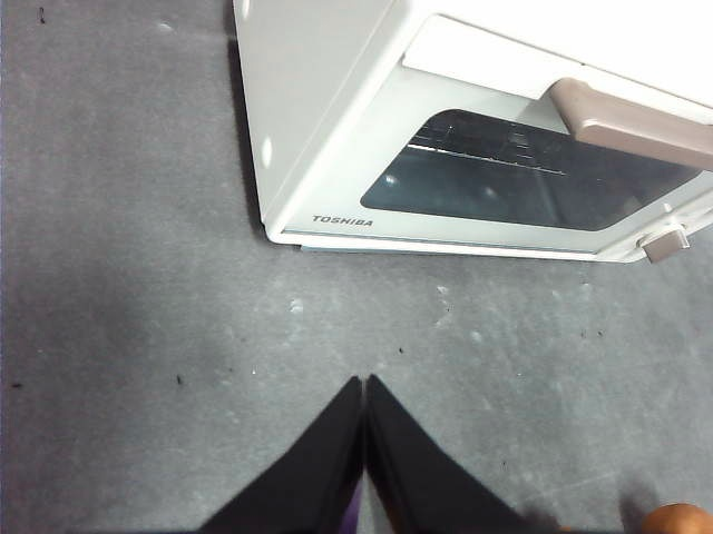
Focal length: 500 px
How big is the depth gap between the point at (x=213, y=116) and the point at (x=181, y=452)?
Approximately 4.3 inches.
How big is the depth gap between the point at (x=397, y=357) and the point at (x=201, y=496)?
Approximately 3.6 inches.
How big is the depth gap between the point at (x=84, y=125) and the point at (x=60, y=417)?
Approximately 3.0 inches.
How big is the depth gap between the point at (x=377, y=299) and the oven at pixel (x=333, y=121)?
Approximately 5.2 inches.
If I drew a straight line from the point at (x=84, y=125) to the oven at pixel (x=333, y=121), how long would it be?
Approximately 7.4 inches.
